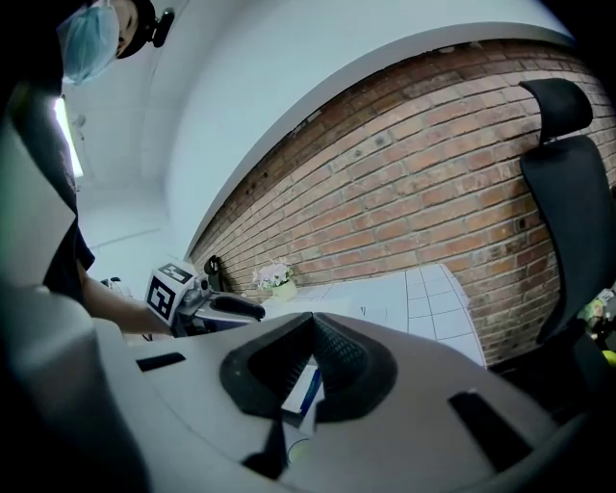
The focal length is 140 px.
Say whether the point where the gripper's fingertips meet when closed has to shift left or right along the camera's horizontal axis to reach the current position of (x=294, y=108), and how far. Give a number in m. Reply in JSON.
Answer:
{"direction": "left", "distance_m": 0.050}

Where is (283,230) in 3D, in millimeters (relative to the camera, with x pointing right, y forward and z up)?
(-138, 741, 67)

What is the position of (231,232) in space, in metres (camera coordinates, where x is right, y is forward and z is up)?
(-0.616, 1.058, 0.087)

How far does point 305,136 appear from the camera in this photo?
1.760ft

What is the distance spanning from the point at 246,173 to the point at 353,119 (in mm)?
592

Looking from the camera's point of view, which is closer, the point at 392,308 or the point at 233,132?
the point at 392,308

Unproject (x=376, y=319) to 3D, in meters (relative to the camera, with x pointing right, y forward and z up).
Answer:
(0.163, 0.316, -0.185)

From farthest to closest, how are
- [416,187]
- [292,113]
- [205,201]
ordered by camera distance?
[205,201]
[292,113]
[416,187]

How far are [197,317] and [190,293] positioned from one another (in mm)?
45

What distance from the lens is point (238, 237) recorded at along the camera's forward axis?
1018mm

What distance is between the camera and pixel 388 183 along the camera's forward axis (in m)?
0.43

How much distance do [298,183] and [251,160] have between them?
0.27m

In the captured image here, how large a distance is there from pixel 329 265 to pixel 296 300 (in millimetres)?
214

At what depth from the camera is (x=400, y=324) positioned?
0.26 metres

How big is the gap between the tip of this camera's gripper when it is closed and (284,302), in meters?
0.58

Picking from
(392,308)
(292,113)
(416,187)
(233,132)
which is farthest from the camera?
(233,132)

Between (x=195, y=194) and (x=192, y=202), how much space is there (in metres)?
0.17

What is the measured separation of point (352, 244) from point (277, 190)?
1.463ft

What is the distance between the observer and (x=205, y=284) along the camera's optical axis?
22.7 cm

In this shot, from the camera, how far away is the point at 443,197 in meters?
0.35

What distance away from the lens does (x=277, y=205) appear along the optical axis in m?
0.72

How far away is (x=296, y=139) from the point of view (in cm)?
56.0

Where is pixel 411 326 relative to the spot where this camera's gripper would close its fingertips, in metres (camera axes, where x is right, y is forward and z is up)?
(0.214, 0.132, -0.117)

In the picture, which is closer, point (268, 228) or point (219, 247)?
point (268, 228)

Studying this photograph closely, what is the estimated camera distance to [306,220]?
648mm

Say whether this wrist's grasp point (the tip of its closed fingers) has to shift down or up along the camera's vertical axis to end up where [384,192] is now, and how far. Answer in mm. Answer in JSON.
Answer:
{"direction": "up", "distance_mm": 227}
